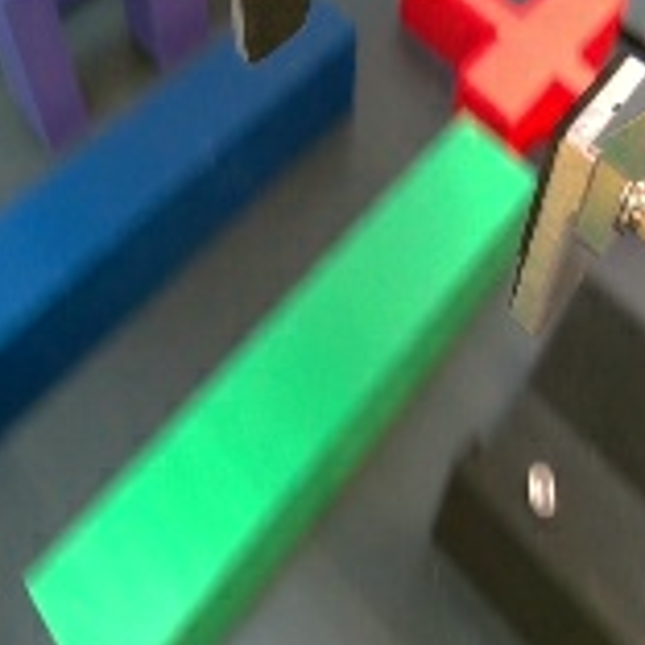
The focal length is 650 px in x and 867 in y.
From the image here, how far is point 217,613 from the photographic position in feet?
0.65

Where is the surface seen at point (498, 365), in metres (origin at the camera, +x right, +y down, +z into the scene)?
(0.070, 0.013, 0.256)

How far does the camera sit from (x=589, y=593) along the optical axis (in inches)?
6.77

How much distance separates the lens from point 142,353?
10.13 inches

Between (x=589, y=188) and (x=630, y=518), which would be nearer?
(x=589, y=188)

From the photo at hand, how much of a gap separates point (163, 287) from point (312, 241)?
0.209 ft

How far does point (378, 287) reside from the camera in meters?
0.23

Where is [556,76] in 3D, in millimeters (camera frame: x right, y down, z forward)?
(105, -83, 282)

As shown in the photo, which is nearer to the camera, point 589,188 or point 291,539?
point 589,188

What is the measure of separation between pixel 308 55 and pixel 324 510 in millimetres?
143

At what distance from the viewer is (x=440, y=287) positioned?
22.7cm

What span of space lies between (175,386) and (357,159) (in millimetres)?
115

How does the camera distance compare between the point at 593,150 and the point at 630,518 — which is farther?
the point at 630,518

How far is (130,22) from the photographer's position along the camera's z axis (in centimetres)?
32.7

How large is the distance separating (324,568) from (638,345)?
12.3 cm

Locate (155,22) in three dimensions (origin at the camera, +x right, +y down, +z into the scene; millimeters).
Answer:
(-79, -107, 305)

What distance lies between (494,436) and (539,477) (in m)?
0.02

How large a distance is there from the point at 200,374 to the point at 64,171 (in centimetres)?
7.7

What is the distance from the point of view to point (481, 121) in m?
0.29

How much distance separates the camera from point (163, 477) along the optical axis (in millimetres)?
197

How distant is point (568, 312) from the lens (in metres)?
0.23

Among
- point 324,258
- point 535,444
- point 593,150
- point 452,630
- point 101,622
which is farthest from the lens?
point 324,258

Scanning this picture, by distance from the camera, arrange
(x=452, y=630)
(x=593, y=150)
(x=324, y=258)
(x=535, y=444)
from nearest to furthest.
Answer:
(x=593, y=150) < (x=452, y=630) < (x=535, y=444) < (x=324, y=258)
